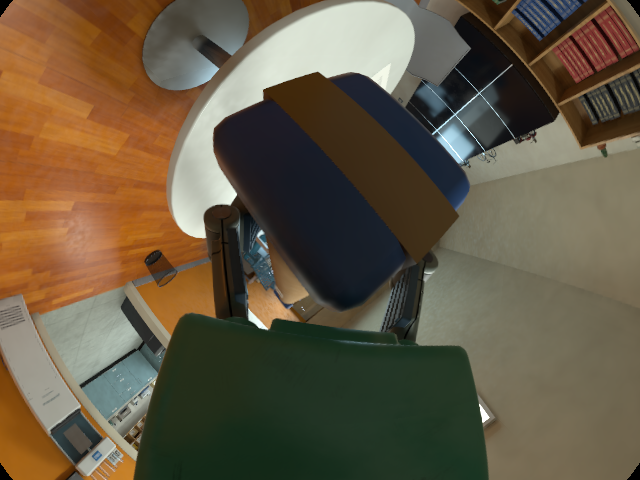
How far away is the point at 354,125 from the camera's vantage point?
2.62 inches

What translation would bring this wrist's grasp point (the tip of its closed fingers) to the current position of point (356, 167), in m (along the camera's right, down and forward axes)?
(0.007, -0.004, -0.064)

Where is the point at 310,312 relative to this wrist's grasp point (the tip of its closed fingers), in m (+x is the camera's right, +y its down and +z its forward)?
(-0.210, 1.596, 4.831)

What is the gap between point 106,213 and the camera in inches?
39.54

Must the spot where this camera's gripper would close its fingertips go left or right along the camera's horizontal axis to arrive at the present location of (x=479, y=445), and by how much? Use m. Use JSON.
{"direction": "right", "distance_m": 0.032}

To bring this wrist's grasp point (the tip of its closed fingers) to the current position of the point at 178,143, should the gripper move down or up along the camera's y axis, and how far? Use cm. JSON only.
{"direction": "up", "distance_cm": 12.9}

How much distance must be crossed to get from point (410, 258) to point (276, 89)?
6.8 centimetres

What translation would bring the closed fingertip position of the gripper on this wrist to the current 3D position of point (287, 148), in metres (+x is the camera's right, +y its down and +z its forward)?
(-0.012, -0.009, -0.066)

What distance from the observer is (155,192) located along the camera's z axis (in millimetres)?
1311

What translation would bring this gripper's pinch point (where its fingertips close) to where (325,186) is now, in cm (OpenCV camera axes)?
(-0.1, 0.3, -6.8)

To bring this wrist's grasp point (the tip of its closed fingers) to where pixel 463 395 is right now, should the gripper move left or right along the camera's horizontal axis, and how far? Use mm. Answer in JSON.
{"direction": "right", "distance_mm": 30}

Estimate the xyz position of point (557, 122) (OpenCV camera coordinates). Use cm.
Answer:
(198.1, -98.0, 105.0)

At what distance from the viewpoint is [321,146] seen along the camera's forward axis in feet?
0.203

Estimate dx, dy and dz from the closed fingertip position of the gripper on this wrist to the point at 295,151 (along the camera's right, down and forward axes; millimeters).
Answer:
(-9, -8, -66)

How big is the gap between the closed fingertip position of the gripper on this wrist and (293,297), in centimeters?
19.8

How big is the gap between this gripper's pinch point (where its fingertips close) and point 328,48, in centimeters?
37.2

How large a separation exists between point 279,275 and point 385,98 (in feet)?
0.449

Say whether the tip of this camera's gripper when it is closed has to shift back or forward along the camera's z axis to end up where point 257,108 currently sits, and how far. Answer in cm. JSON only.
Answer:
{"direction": "back", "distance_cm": 6.2}

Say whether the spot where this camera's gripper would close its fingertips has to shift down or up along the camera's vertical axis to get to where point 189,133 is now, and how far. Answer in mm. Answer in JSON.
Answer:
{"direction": "up", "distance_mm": 136}

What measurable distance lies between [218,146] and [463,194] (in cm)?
8.1
